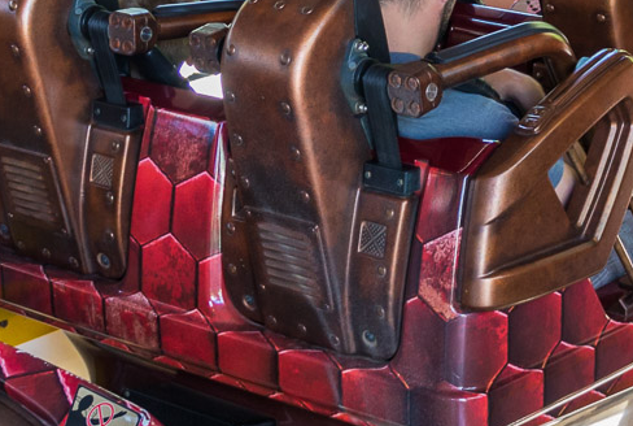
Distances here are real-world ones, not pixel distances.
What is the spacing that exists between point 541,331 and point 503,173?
344 mm

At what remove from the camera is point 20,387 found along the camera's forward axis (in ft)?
7.33

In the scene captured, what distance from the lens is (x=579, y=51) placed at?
123 inches

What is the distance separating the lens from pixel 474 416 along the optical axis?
2.54 metres

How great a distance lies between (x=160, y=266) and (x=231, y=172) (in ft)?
1.07

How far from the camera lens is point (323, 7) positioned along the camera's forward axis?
2.39 meters

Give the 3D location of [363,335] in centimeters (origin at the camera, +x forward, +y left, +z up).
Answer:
(258, -8, -20)

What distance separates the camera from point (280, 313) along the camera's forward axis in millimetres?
2683

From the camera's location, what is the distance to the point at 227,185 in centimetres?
275

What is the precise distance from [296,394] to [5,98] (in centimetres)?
75

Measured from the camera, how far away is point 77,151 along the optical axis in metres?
2.90

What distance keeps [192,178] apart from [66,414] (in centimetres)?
72

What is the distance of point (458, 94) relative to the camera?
264 centimetres

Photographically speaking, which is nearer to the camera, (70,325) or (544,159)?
(544,159)

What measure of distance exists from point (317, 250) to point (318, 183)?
0.13 m

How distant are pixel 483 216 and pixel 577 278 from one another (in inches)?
11.4

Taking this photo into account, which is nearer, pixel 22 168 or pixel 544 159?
pixel 544 159

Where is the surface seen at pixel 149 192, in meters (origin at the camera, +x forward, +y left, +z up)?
(2.88, 0.30, 0.04)

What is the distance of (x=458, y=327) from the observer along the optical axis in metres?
2.49

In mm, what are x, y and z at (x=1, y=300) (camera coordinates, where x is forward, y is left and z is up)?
(3184, 616, -171)
